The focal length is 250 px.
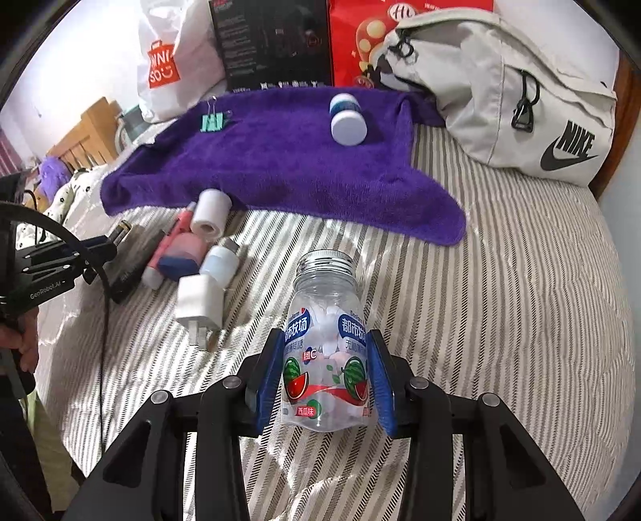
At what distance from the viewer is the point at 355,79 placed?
0.931 feet

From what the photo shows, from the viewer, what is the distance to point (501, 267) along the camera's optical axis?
0.507ft

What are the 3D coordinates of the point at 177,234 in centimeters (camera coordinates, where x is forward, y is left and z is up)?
(18.0, 12.6, 3.2)

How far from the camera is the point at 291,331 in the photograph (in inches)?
3.95

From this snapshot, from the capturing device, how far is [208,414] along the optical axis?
5.7cm

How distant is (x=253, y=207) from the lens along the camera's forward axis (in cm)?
19.4

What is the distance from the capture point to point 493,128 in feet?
0.557

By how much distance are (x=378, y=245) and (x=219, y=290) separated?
4.45 inches

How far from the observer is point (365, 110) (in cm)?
25.9

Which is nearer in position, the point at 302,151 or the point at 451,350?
the point at 451,350

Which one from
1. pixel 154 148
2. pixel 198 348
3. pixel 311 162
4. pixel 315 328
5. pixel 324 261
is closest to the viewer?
pixel 315 328

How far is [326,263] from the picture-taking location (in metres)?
0.116

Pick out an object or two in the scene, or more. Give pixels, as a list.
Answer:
- clear plastic candy jar (326, 352)

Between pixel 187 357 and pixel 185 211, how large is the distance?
0.128 metres

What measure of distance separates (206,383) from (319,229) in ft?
0.440

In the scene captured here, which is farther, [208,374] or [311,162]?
[311,162]

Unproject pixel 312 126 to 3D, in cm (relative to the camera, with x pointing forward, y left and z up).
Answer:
(25.9, 1.7, 17.6)

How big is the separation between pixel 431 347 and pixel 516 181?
8.99 inches
